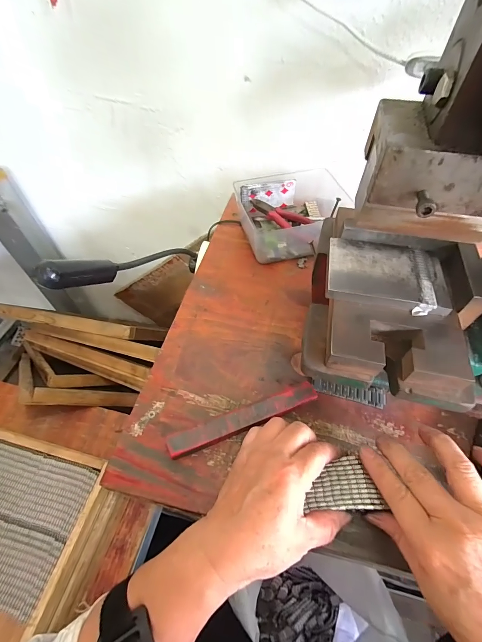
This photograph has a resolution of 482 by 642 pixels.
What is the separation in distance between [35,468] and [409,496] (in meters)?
0.452

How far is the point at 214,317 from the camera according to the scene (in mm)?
377

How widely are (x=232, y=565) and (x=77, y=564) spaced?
294 mm

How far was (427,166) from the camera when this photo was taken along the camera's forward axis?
0.170 metres

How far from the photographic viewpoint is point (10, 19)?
437 mm

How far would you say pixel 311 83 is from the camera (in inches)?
16.33

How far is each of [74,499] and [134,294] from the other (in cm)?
58.1

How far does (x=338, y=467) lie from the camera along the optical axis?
0.839ft

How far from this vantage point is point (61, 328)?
619mm

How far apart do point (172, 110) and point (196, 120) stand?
40 millimetres

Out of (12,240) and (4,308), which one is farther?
(12,240)

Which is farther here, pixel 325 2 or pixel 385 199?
pixel 325 2

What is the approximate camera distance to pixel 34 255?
2.494 feet

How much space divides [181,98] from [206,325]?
0.370 metres

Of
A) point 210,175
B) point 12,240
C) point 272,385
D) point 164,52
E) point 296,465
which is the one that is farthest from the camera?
point 12,240

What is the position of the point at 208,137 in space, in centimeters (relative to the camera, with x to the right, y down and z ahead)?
(-5.6, -31.2, 50.3)

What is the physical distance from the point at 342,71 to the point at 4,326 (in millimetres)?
1265

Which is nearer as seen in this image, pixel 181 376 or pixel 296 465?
pixel 296 465

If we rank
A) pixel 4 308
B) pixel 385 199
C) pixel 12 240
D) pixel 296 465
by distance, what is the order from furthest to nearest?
pixel 12 240
pixel 4 308
pixel 296 465
pixel 385 199

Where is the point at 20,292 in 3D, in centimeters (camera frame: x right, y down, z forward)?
(-83.4, -10.8, 112.4)

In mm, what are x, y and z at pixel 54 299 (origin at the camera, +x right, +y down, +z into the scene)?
(-586, -68, 935)

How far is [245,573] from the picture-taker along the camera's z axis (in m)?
0.192

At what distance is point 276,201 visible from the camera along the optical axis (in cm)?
47.8
